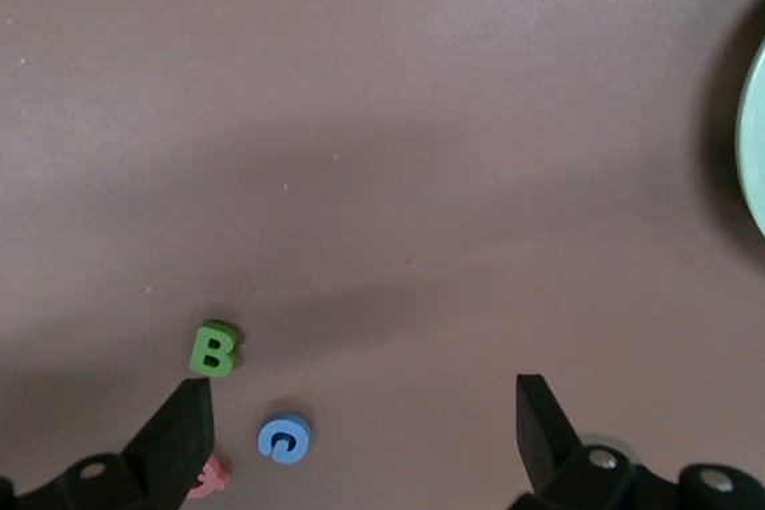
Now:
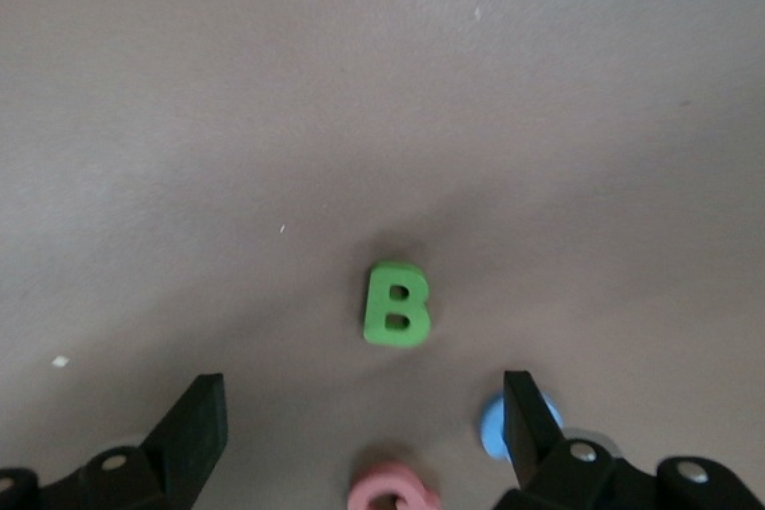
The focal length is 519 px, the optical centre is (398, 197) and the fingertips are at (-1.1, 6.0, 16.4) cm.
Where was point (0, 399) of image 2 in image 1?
out of view
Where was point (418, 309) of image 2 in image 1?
[224, 355]
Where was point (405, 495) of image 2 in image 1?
[205, 471]
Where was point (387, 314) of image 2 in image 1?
[206, 355]
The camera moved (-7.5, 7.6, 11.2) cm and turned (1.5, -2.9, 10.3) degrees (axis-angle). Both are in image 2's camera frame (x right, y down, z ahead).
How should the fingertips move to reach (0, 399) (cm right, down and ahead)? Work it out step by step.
In image 1: out of view, so can't triangulate
Depth by eye ≈ 21.5 cm
Right of the camera ≈ -16.7 cm
Down from the camera ≈ 8.5 cm
From the fingertips = (right, down, depth) − fingertips = (-16.7, 8.5, 21.5) − (-1.1, 6.0, 16.4) = (-15.6, 2.5, 5.1) cm
Would the fingertips close on that exact spot? no
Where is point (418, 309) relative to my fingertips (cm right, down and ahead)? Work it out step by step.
In image 1: (224, 355)
Lens distortion: small
With the camera's turn undone = (224, 355) rotated by (-1.5, 2.9, -10.3) degrees = (283, 394)
Shift in x = 283 − 418 = -135 px
Pixels from centre = 283 − 398 = -115 px
Depth = (focal length × move right − pixels from centre × move ahead) ÷ shift = (519 × (-7.5) − (-115) × 11.2) ÷ (-135) = (-3892.5 − (-1288)) ÷ (-135) = -2604.5 ÷ (-135) = 19.3 cm
Right of the camera = (x − centre x) × depth ÷ focal length = (418 − 398) × 19.3 ÷ 519 = 0.7 cm
Down from the camera = (y − centre y) × depth ÷ focal length = (309 − 197) × 19.3 ÷ 519 = 4.2 cm
From the fingertips = (right, down, depth) − fingertips = (0.7, 4.2, 19.3) − (-1.1, 6.0, 16.4) = (1.8, -1.8, 2.9) cm
Would the fingertips close on that exact spot? no
